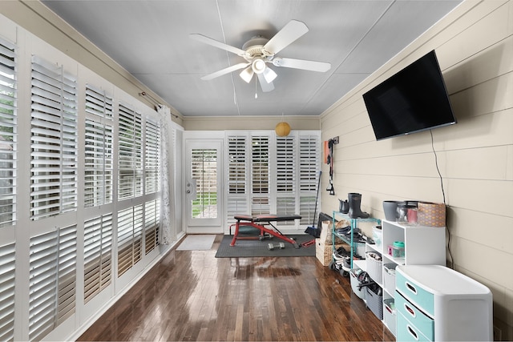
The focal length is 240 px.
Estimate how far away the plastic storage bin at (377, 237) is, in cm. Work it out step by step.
Endpoints: (377, 225), (377, 246)
Actual size ≈ 20.1 cm
Apparent size = 246 − 225 = 21 px
Depth = focal length × actual size / apparent size = 240 × 20.1 / 21 = 229.7 cm
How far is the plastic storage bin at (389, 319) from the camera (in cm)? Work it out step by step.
Endpoints: (393, 299), (393, 336)
Actual size ≈ 32.2 cm
Apparent size = 336 − 299 = 37 px
Depth = focal length × actual size / apparent size = 240 × 32.2 / 37 = 208.9 cm
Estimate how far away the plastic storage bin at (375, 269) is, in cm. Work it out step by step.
Endpoints: (375, 251), (375, 282)
Actual size ≈ 30.4 cm
Apparent size = 282 − 251 = 31 px
Depth = focal length × actual size / apparent size = 240 × 30.4 / 31 = 235.4 cm
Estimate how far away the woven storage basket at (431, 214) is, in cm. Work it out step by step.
Endpoints: (417, 214), (445, 214)
Actual size ≈ 22.4 cm
Apparent size = 445 − 417 = 28 px
Depth = focal length × actual size / apparent size = 240 × 22.4 / 28 = 192.0 cm
